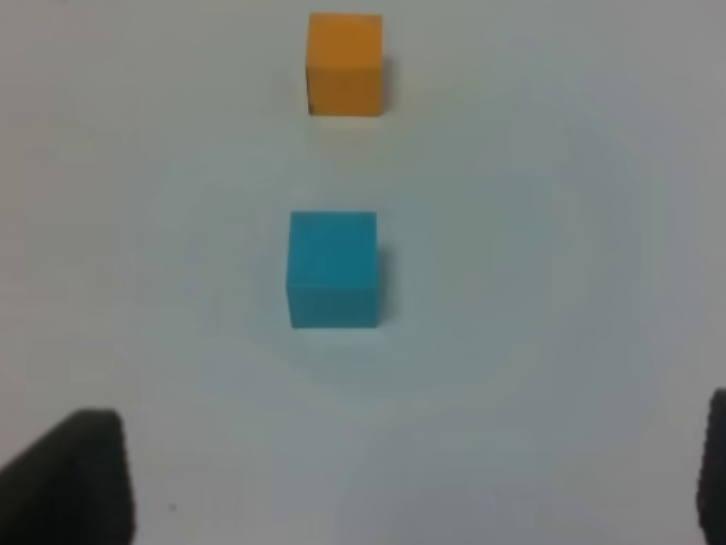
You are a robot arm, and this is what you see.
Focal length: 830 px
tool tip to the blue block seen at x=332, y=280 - 253 mm
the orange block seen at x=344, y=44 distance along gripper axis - 366 mm
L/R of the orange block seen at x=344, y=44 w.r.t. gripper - left
